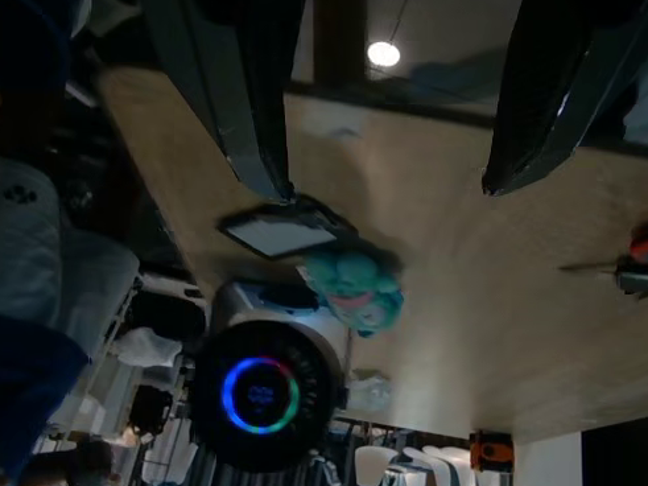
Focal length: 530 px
Please compute the straight-line distance between point x=192, y=402 and point x=548, y=103.
(A) 115.7 cm
(B) 43.9 cm
(C) 71.3 cm
(D) 187.6 cm
(B)
Please compute the straight-line distance between point x=238, y=345 and point x=623, y=309.
(A) 32.2 cm
(B) 71.6 cm
(C) 48.0 cm
(D) 21.6 cm
(A)
Please compute the straight-line distance between point x=613, y=248 and point x=309, y=384.
(A) 125.0 cm
(B) 57.1 cm
(C) 26.0 cm
(D) 273.7 cm
(C)
What is the distance between the camera and point x=643, y=200?
(A) 41.6 cm
(B) 28.8 cm
(B)
From where this photo was taken, how far away is point x=309, y=384?
(A) 45.2 cm
(B) 93.5 cm
(A)
Depth estimate for point x=238, y=345, please.
(A) 27.9 cm
(B) 45.9 cm
(B)
I want to know how far point x=613, y=248 is from the camera.
(A) 33.7 cm
(B) 23.0 cm
(C) 10.7 cm
(D) 15.7 cm
(A)
